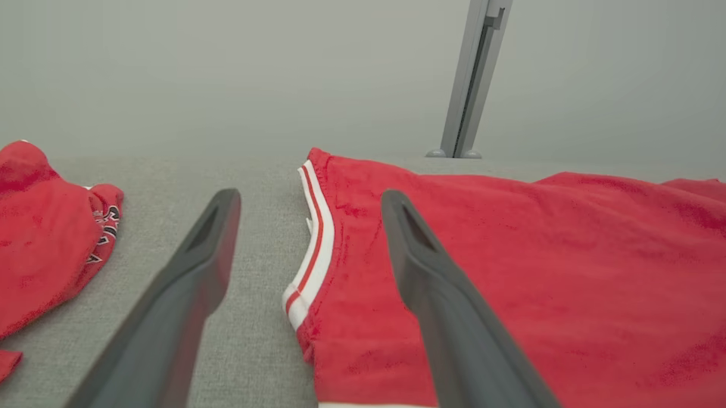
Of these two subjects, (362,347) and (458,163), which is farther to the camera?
(458,163)

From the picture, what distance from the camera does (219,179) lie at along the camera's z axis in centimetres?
35.5

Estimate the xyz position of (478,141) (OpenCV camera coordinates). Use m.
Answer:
(0.224, -0.122, 0.747)

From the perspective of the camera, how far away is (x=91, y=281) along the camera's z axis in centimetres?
23.1

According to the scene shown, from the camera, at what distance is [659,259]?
0.921 feet

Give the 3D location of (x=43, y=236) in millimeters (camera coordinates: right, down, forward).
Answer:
(-233, 25, 244)

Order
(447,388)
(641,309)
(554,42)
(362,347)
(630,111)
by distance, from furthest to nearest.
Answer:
(630,111), (554,42), (641,309), (362,347), (447,388)

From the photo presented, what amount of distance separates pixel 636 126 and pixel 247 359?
83.9 centimetres

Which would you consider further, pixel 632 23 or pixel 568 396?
pixel 632 23

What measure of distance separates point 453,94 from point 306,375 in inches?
23.77

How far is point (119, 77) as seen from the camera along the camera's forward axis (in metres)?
0.612

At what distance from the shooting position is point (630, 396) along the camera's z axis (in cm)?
19.6

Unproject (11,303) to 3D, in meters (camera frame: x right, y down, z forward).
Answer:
(-0.206, 0.060, 0.194)

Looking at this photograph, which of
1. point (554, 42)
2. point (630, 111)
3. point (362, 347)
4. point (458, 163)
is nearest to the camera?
point (362, 347)

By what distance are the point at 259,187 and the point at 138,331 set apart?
0.972 feet

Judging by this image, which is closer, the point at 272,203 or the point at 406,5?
the point at 272,203

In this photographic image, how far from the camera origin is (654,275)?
0.268 m

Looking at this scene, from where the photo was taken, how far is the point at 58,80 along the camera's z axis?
23.71 inches

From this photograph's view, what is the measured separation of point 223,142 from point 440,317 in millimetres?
704

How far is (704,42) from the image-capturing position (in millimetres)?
666

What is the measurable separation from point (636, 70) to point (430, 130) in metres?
0.375

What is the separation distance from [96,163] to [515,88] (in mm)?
676

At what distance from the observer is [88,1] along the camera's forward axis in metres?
0.536
